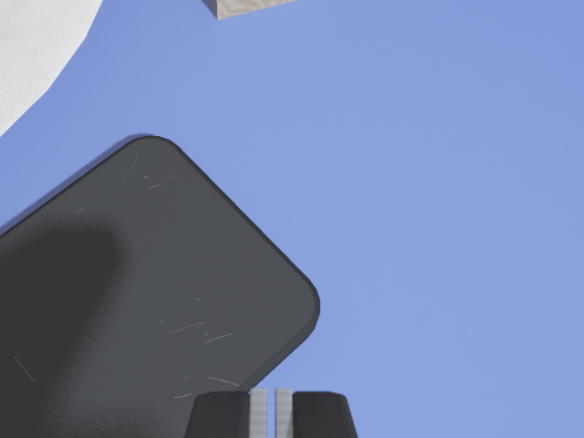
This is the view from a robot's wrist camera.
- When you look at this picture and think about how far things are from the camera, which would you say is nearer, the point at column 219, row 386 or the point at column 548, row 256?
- The point at column 219, row 386.
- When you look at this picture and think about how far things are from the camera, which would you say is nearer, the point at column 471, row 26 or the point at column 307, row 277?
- The point at column 307, row 277.
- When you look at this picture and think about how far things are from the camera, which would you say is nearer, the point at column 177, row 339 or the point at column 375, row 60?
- The point at column 177, row 339.
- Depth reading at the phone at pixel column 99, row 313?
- ~18.7 cm.
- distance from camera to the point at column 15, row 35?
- ~21.5 cm.
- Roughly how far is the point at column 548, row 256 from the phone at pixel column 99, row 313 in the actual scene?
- ~12.8 cm.
